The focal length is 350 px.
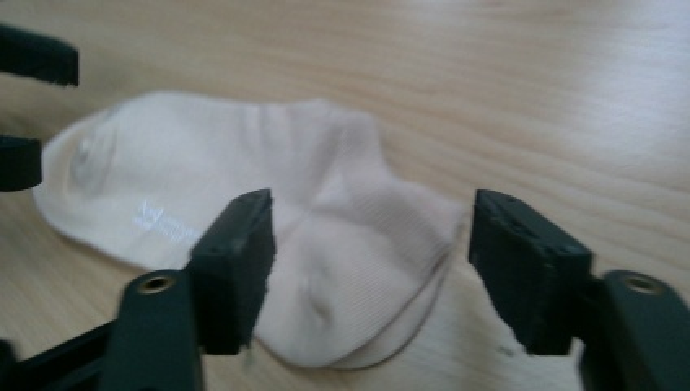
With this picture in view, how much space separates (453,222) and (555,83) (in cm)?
9.6

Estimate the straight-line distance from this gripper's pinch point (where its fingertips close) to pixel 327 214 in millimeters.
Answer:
34

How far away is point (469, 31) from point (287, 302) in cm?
18.3

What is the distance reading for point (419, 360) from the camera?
4.31 inches

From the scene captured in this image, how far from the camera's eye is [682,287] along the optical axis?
110mm

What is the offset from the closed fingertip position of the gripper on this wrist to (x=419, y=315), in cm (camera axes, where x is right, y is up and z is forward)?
(1.6, -3.1, 0.5)

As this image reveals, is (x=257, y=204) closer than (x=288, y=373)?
Yes

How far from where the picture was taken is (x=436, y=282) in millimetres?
123

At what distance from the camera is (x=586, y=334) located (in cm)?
6.5

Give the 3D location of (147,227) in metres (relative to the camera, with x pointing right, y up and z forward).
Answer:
(-0.084, -0.013, 0.150)

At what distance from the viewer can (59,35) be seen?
294 mm

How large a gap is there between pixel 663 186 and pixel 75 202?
0.803 feet

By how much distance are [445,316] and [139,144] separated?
0.149 m

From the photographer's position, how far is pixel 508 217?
0.080 meters

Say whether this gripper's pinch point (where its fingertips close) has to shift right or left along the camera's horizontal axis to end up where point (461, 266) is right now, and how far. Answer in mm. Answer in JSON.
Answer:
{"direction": "right", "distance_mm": 33}

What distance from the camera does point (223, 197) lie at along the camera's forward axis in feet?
0.487

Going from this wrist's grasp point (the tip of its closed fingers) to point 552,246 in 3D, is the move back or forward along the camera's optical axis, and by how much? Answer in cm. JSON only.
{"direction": "back", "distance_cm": 4.5}

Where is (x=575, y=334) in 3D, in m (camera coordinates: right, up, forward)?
(0.046, -0.027, 0.069)

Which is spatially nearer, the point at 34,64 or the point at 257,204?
the point at 257,204

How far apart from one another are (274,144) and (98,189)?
0.277 feet

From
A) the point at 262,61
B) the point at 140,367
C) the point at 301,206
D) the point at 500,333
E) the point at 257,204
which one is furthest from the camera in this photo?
the point at 262,61

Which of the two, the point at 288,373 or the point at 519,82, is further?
the point at 519,82

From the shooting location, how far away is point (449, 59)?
19.4 centimetres

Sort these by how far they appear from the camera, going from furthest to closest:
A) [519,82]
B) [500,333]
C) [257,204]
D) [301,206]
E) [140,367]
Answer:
[519,82] > [301,206] > [500,333] > [257,204] > [140,367]

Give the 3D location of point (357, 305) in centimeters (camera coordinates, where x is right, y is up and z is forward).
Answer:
(0.5, -3.8, 12.2)

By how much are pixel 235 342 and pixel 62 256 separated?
13.6 cm

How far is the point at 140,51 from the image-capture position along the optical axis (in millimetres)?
255
